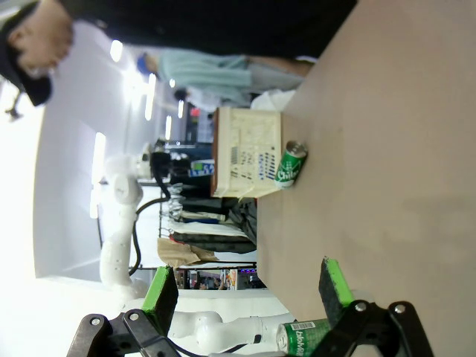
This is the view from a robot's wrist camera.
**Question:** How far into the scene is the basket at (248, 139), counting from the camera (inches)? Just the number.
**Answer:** 31.9

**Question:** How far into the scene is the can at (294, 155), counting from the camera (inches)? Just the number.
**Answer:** 24.0

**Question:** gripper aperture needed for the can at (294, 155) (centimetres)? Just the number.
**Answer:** 5.1

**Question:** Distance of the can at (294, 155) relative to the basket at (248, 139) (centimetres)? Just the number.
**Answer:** 23.5

